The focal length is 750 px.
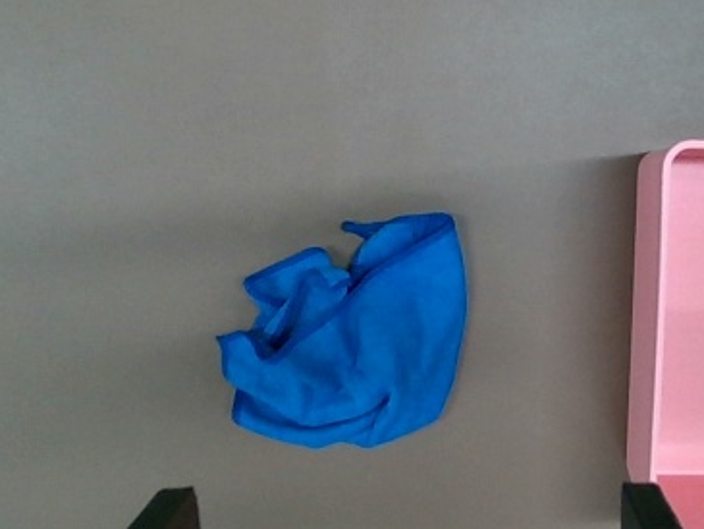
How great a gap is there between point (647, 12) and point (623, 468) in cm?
30.6

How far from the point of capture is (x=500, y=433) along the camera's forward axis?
0.512 metres

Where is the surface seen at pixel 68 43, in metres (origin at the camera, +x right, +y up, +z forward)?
(-0.182, 0.144, 0.507)

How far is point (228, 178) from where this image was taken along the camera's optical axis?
1.667 ft

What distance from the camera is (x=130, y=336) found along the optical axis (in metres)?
0.541

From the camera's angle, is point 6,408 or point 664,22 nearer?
point 664,22

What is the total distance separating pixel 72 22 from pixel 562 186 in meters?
0.335

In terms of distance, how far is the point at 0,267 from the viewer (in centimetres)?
54.4

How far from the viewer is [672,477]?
1.612ft

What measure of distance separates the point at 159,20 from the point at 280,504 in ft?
1.114

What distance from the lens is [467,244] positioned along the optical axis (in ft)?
1.611

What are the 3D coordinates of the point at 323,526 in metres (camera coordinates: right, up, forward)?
(-0.018, -0.185, 0.546)

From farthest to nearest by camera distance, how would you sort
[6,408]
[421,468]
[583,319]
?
[6,408], [421,468], [583,319]

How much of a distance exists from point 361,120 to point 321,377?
0.167 m

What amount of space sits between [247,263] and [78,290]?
11.9 centimetres

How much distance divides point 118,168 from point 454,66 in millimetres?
232

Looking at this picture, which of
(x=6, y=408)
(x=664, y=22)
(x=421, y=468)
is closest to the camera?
(x=664, y=22)

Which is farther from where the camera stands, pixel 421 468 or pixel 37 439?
pixel 37 439

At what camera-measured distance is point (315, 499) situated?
0.543 metres

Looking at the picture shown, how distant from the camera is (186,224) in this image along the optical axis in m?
0.519

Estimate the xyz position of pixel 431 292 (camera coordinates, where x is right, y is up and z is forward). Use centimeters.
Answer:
(5.2, -1.8, 48.6)

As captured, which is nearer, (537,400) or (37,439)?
(537,400)

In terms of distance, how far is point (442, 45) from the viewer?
0.468m
